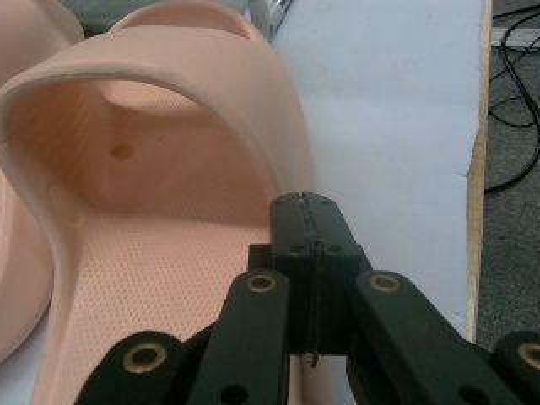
> Estimate the distance between the camera and the surface at (161, 277). (Unit: centimeters)
14.0 centimeters
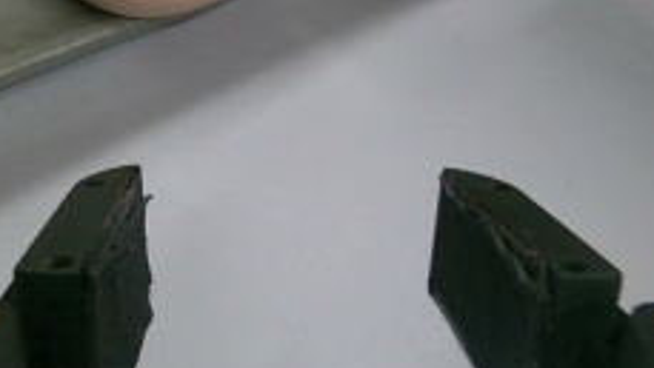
> Estimate the distance between the camera and the surface at (129, 223). (Unit: centimeters)
9.2 centimeters
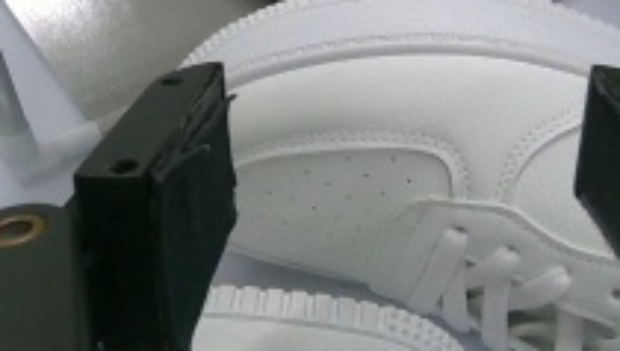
> Estimate the distance between the camera and the surface at (166, 160). (Unit: centimeters)
8.1 centimeters
